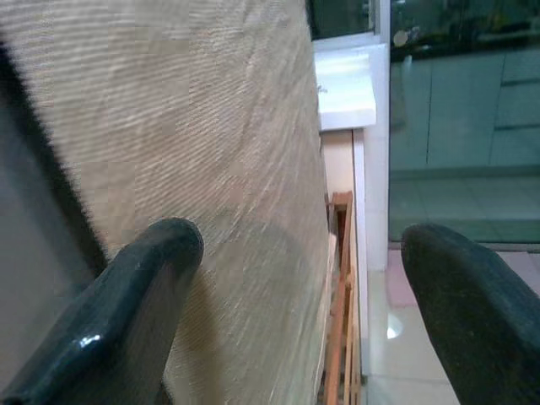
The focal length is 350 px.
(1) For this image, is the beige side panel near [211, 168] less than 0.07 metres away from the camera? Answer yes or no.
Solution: No
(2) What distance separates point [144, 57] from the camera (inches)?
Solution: 3.6 inches
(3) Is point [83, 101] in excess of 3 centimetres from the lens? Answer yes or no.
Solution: Yes
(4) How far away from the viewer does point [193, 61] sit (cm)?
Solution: 11.1 centimetres
